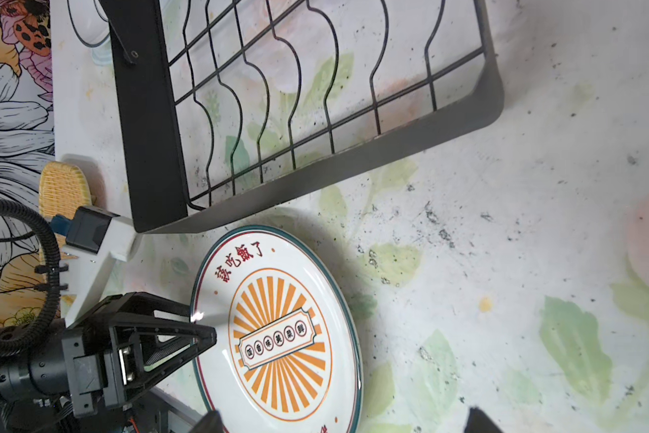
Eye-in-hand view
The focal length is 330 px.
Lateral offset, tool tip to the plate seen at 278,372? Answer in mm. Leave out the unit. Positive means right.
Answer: -54
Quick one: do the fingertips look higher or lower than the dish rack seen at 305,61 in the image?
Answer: lower
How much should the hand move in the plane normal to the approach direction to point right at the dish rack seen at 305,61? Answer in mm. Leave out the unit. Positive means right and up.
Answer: [-26, 85]
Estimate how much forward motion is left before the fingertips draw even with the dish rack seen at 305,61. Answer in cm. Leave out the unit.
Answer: 22.7
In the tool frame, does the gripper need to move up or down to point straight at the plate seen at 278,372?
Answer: down
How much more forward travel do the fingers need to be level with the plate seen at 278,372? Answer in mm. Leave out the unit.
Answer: 152
